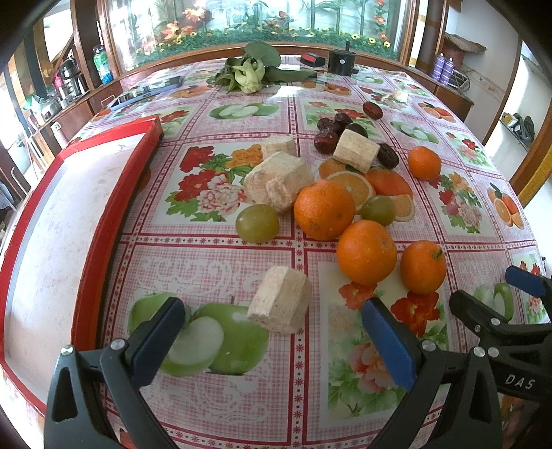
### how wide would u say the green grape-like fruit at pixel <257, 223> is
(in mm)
Roughly 25 millimeters

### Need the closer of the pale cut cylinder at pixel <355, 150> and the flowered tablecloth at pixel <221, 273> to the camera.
The flowered tablecloth

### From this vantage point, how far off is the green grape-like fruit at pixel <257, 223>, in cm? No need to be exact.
Roughly 12 centimeters

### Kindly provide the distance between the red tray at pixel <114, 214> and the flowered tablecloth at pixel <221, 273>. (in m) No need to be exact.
Roughly 0.09 meters

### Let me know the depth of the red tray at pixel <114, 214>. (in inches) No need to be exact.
Roughly 5 inches

